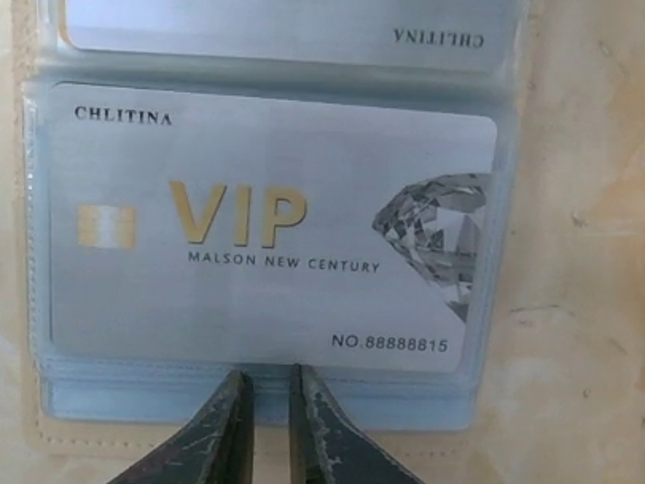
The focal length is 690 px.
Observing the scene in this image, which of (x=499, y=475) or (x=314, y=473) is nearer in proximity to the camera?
(x=314, y=473)

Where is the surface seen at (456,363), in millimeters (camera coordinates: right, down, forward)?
(30, 28, 157)

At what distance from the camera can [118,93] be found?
13.4cm

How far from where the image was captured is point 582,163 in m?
0.154

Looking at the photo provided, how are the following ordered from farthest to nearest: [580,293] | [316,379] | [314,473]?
[580,293]
[316,379]
[314,473]

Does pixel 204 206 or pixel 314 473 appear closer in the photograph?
pixel 314 473

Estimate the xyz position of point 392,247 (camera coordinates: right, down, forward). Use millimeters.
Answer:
(15, 1, 148)

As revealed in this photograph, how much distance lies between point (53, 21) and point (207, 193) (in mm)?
45

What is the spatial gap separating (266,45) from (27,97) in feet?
0.162

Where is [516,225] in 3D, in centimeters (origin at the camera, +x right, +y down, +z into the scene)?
(4.3, -0.4, 15.5)

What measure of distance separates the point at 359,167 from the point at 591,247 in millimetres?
58

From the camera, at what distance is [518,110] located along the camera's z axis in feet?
0.494

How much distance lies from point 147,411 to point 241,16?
8.7 cm

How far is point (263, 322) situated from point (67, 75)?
6.5cm

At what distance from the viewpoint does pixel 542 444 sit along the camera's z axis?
16.7 cm

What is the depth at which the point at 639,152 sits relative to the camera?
0.155 m

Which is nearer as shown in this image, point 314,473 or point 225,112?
point 314,473

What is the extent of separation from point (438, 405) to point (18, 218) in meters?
0.102

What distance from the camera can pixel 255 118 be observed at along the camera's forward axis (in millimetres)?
139

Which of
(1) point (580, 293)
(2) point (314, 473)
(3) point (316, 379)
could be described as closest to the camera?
(2) point (314, 473)

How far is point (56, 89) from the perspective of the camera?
13.3cm

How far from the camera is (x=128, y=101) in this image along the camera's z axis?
0.135 metres

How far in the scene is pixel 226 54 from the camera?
13.7 cm
